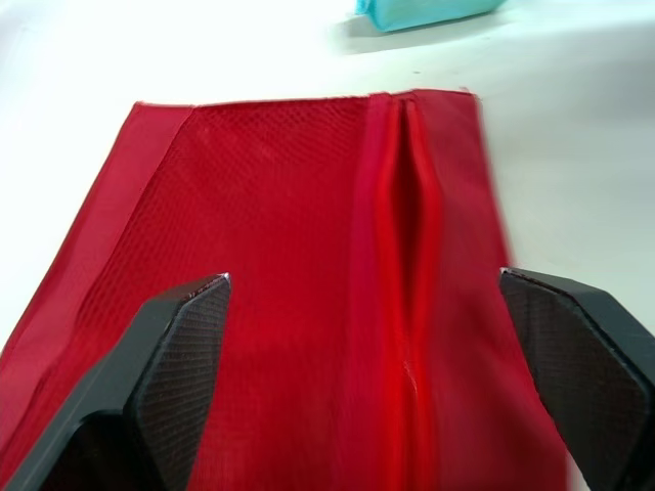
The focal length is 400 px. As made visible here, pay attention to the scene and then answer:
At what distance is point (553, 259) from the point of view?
5.08 inches

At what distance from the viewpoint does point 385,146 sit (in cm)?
16.6

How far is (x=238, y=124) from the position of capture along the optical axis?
199 mm

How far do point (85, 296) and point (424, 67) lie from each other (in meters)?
0.195

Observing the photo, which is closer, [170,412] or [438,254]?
[170,412]

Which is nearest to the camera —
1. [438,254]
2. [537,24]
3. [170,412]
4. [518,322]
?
[170,412]

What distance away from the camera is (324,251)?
0.462 feet

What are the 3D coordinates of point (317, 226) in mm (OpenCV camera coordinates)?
(-5, -8, 151)

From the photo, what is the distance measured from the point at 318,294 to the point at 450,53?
0.166m

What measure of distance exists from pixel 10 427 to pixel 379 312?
0.405 ft

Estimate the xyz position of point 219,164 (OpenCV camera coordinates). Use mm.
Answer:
(-51, -38, 183)

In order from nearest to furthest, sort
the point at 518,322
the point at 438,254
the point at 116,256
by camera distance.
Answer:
1. the point at 518,322
2. the point at 438,254
3. the point at 116,256

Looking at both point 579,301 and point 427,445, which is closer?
point 579,301

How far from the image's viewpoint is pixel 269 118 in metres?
0.198

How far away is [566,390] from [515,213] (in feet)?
0.271

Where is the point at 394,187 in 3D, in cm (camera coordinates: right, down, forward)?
(2.4, -2.2, 14.7)

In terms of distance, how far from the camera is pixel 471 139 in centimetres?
17.2

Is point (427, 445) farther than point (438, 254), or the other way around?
point (438, 254)

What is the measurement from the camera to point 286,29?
265 mm

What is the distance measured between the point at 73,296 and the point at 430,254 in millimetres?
136

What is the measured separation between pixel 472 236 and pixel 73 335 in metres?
0.145

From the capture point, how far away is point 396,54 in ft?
0.740

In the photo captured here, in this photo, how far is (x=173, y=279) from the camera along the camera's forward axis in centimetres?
14.5
